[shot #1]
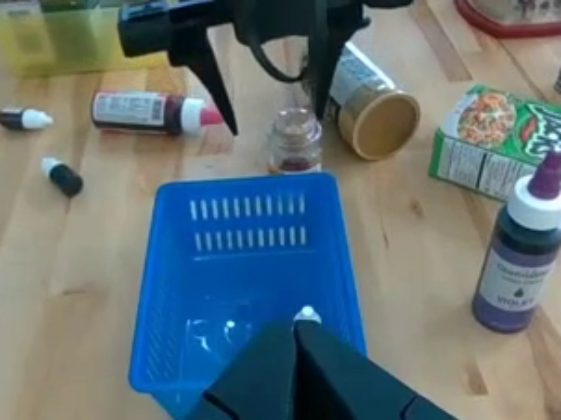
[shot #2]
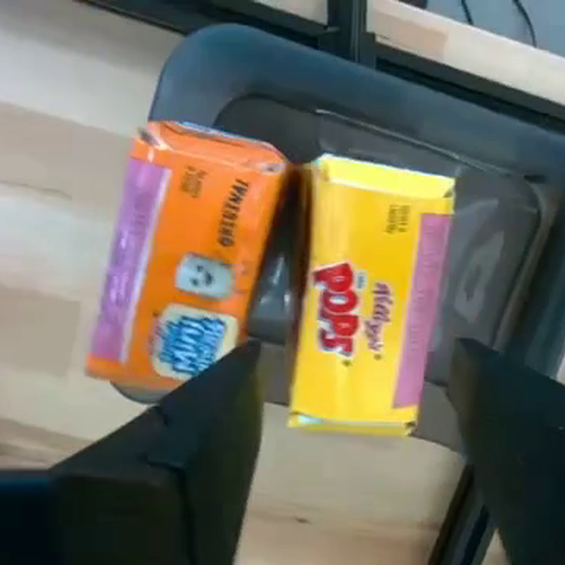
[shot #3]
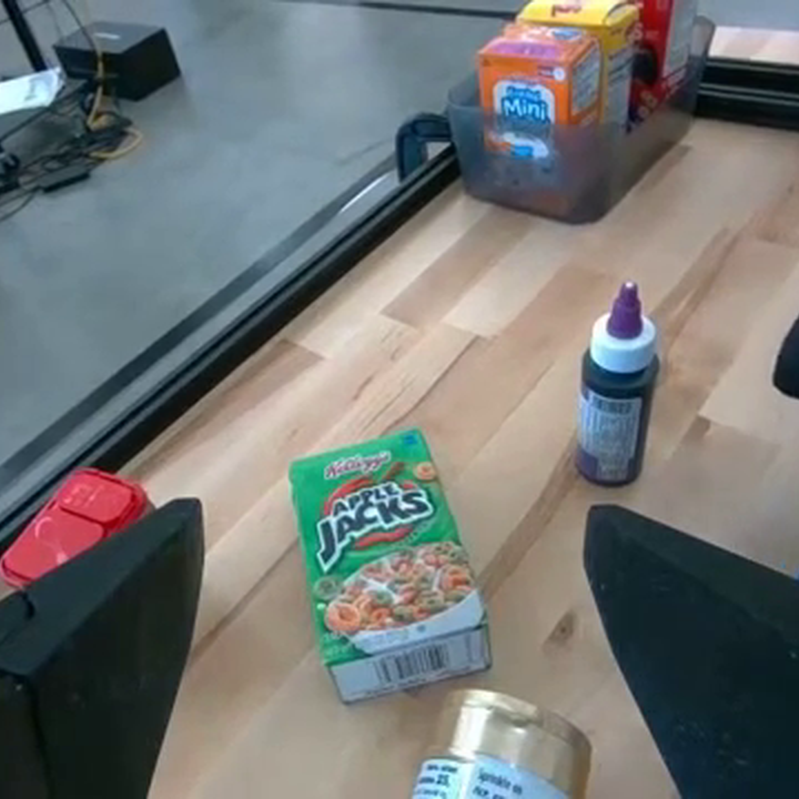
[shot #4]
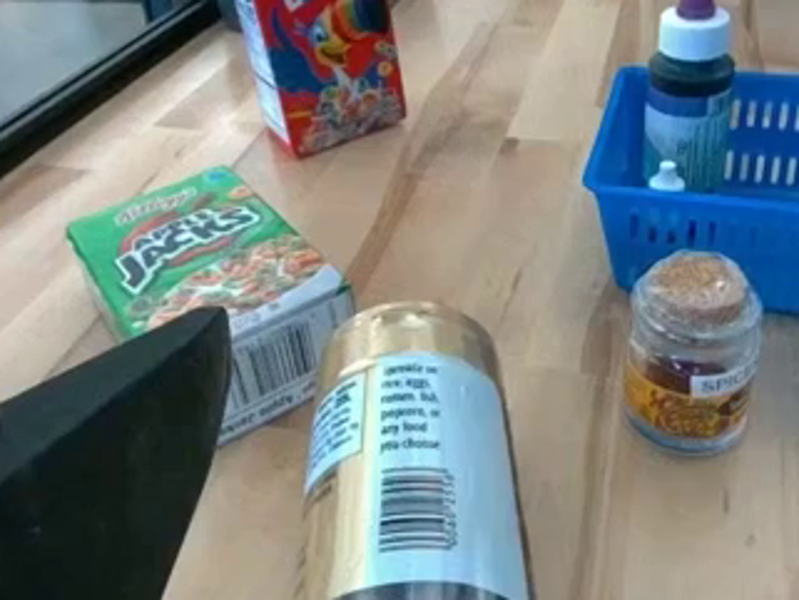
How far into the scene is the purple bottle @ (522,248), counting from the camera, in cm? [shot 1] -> 30.7 cm.
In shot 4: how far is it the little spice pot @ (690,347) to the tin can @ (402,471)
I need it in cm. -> 11.4 cm.
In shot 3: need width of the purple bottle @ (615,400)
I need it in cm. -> 3.3 cm.
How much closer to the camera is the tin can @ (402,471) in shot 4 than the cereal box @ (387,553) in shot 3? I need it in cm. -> 11.0 cm.
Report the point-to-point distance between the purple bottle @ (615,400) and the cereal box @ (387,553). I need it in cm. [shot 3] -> 12.8 cm.
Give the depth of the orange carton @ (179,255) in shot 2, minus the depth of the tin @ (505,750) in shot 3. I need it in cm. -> -11.6 cm.
